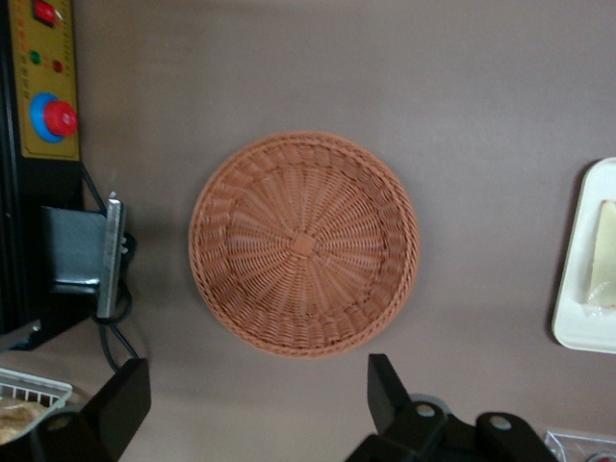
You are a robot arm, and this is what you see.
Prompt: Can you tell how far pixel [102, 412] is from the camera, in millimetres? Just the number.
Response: 110

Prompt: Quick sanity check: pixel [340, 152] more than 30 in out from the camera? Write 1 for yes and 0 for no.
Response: 0

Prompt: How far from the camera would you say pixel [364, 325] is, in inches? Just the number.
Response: 19.5

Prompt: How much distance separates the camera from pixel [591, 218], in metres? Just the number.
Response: 0.502

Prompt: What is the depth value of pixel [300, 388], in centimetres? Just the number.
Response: 56.6

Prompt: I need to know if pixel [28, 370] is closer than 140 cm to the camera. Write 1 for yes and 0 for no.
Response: 1

